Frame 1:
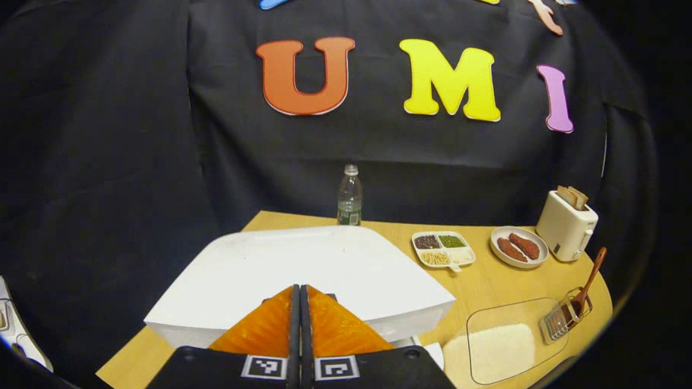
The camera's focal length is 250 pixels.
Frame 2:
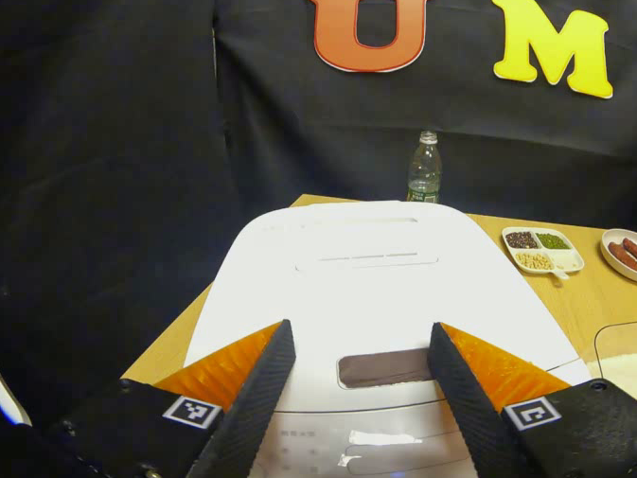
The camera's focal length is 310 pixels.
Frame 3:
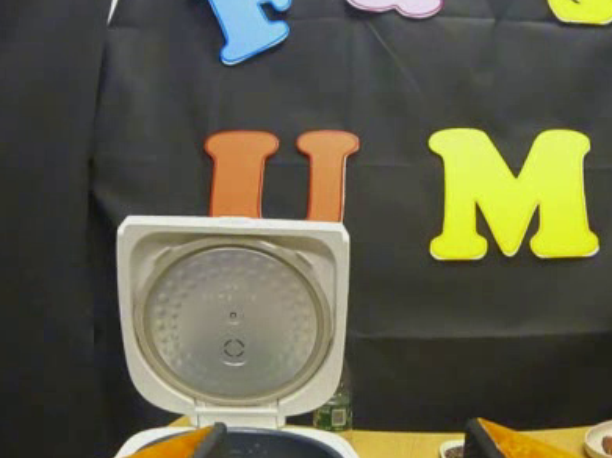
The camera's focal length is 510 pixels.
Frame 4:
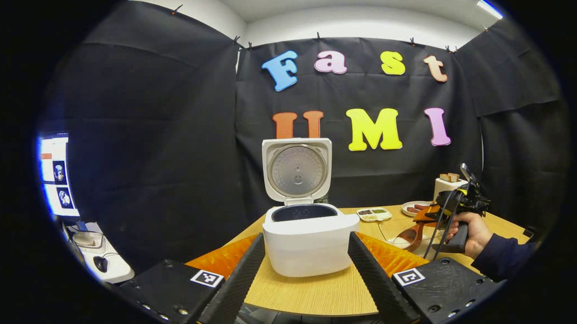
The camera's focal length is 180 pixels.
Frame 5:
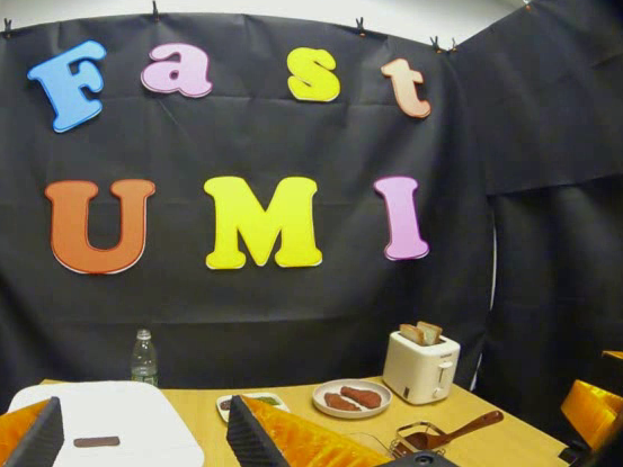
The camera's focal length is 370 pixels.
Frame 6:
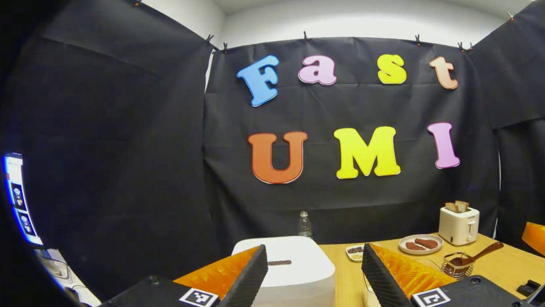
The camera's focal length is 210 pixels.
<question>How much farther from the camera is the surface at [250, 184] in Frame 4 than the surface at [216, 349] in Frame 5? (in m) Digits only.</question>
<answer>0.169</answer>
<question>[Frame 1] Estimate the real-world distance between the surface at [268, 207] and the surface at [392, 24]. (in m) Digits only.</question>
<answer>0.817</answer>
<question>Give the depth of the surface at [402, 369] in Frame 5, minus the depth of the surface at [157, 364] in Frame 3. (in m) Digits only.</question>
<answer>0.312</answer>
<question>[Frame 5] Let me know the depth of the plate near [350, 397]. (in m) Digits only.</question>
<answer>0.783</answer>
